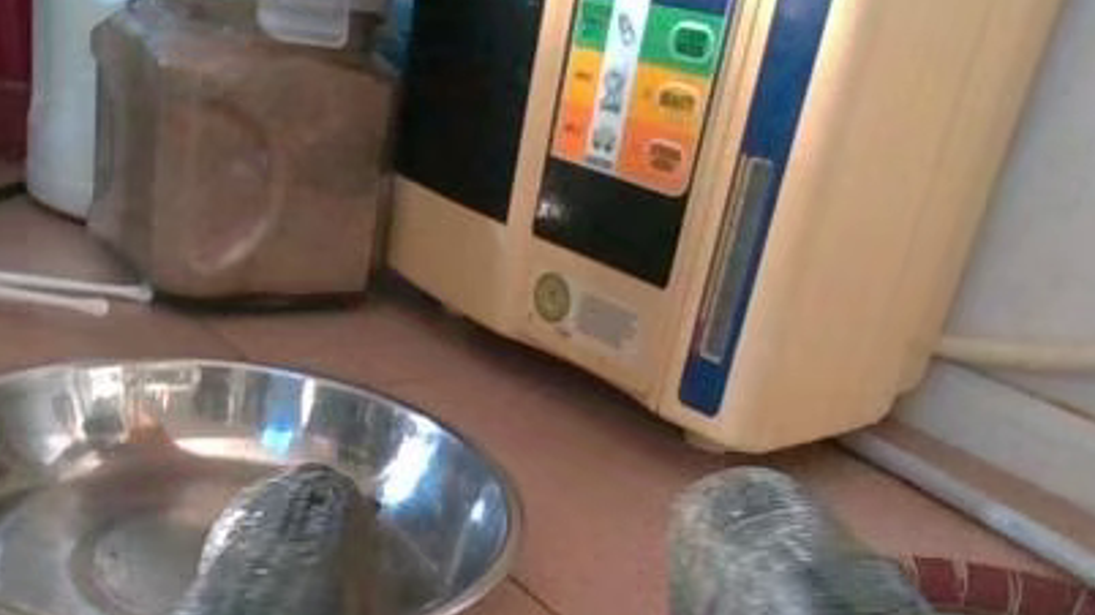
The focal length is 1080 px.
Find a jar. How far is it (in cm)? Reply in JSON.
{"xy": [241, 140], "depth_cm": 43.8}
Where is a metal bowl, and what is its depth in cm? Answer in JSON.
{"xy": [72, 540], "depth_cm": 28.9}
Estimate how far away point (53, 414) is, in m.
0.306
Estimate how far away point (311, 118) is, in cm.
44.7
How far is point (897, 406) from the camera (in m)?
0.489
